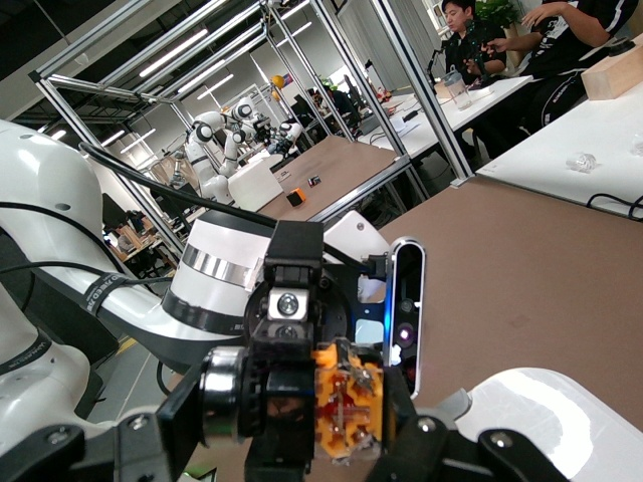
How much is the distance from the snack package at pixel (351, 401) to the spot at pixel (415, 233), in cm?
106.6
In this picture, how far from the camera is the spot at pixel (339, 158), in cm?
285.7
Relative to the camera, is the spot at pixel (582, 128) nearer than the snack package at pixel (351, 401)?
No.
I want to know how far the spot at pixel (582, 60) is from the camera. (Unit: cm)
199.8
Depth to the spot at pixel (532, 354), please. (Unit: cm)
59.4
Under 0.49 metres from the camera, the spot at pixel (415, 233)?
No.
